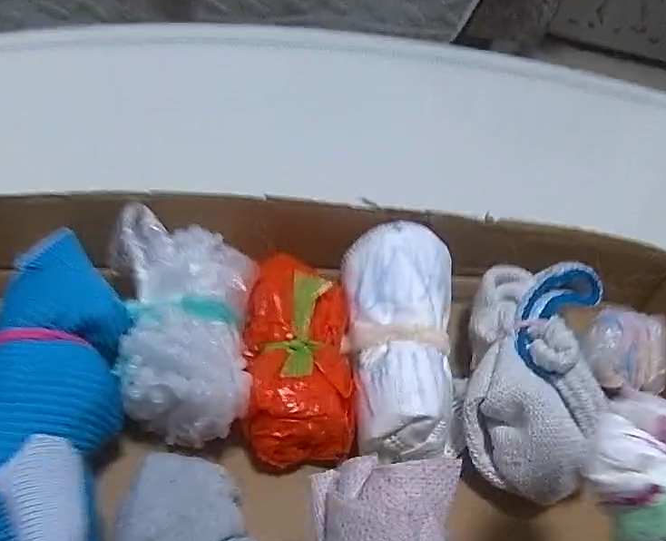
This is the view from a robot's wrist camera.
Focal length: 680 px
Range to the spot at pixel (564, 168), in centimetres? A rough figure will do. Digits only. 37
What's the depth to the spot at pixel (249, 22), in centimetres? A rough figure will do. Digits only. 99
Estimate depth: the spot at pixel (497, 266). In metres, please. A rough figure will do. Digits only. 0.27
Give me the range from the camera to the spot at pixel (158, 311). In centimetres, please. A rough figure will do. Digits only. 20
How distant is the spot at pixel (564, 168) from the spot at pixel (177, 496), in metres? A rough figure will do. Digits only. 0.29
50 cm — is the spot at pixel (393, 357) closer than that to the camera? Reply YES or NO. YES
